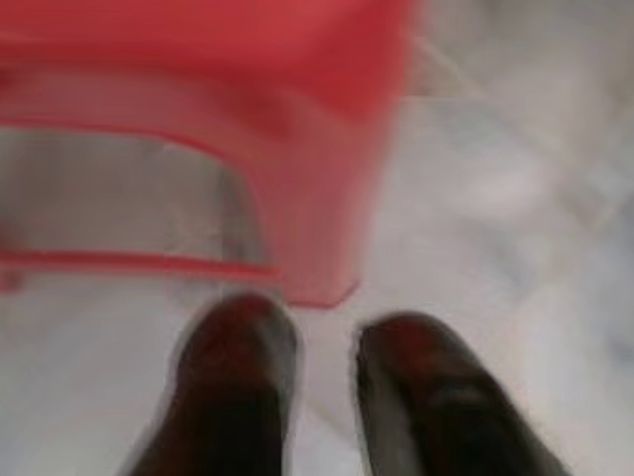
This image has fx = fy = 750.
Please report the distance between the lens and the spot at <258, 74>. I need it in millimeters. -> Estimated at 215 mm.
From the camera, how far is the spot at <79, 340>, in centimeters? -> Around 63.1 cm.
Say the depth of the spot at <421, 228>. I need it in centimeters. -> I'd say 66.6 cm.
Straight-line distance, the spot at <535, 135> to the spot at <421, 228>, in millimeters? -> Somewhere around 139 mm.
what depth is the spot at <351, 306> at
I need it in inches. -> It's roughly 25.6 in from the lens.
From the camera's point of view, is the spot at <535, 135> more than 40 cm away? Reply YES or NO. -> YES
